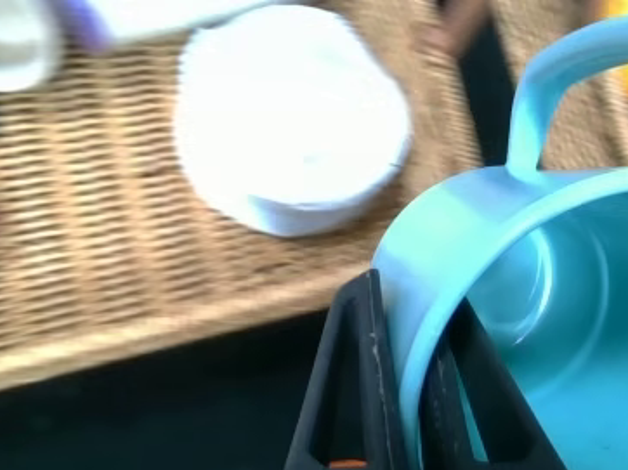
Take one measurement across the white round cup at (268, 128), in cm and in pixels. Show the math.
Actual size ≈ 10.9 cm
Opposite edges: (181, 161), (396, 82)
Apparent size = √((396 − 181)² + (161 − 82)²) = 229 px
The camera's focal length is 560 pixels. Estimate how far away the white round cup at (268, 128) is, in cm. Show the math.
Depth = focal length × actual size ÷ apparent size = 560 × 10.9 ÷ 229 = 26.7 cm
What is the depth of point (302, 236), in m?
0.283
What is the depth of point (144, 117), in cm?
27.4
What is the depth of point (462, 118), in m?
0.249
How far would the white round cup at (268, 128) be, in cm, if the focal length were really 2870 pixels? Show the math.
Depth = focal length × actual size ÷ apparent size = 2870 × 10.9 ÷ 229 = 136.6 cm
